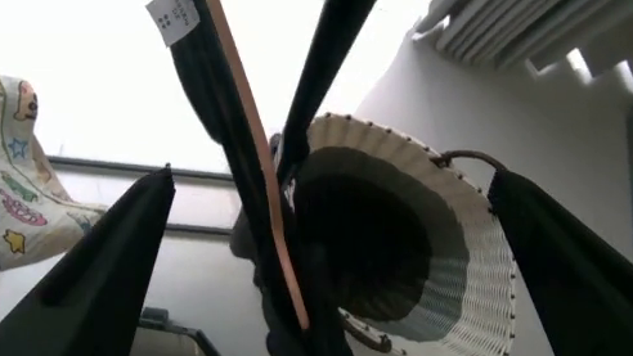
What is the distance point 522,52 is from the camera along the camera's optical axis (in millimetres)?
1184

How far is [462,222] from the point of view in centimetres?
85.5

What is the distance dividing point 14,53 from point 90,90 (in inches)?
8.90

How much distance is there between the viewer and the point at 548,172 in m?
1.258

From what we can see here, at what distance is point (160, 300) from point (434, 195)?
71.7 centimetres

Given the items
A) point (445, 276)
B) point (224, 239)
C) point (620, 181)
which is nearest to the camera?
point (445, 276)

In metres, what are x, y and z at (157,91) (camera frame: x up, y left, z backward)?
(0.235, 0.433, -1.126)

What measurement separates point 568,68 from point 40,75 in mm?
1532

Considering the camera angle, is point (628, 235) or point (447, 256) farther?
point (628, 235)

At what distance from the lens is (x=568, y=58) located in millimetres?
1323

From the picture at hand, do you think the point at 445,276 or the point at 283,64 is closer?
the point at 445,276

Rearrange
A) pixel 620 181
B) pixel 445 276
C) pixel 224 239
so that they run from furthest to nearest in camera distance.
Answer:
1. pixel 620 181
2. pixel 224 239
3. pixel 445 276

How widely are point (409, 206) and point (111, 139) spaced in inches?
31.01

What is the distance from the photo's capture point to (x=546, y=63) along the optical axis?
1.242m

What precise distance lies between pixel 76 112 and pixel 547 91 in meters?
1.359

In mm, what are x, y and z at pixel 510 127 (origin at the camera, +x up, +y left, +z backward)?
(147, -572, -1261)

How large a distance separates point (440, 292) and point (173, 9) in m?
0.896

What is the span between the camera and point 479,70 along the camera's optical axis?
4.181ft

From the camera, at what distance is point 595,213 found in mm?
1259

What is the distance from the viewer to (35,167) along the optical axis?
47.8 cm

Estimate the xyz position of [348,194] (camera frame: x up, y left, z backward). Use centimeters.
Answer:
(-4.1, -7.6, -102.1)

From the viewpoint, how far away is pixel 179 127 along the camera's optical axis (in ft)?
3.674

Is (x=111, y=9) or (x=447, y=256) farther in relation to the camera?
(x=111, y=9)
